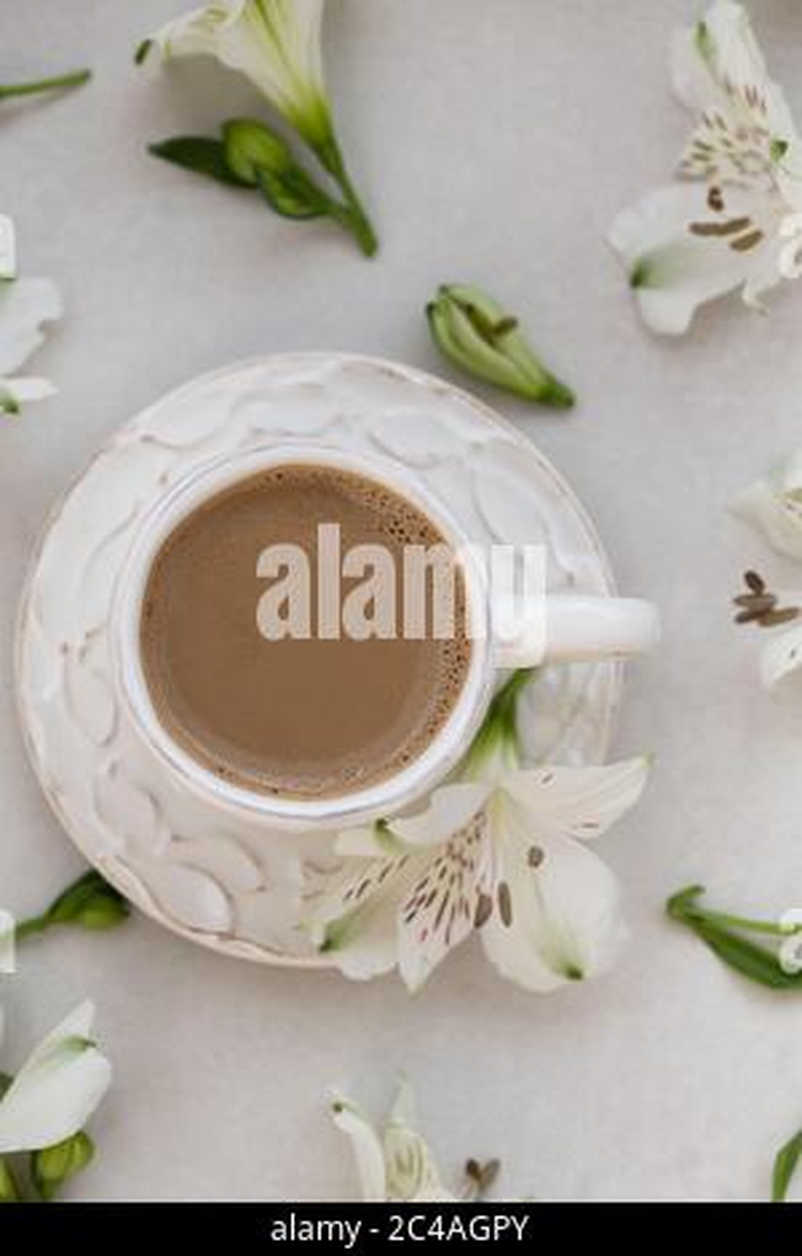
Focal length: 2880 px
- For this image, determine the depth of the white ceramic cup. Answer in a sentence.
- I'd estimate 62.8cm.
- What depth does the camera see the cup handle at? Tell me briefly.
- Approximately 62.9cm.
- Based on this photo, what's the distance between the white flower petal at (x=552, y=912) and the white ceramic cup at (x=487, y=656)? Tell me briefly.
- roughly 8.8cm
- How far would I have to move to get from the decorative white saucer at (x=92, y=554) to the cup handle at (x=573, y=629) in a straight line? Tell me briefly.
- ~12.6cm
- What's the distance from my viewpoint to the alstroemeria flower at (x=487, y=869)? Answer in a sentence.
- It's about 68.2cm away.
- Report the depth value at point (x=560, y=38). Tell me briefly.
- Close to 74.2cm.
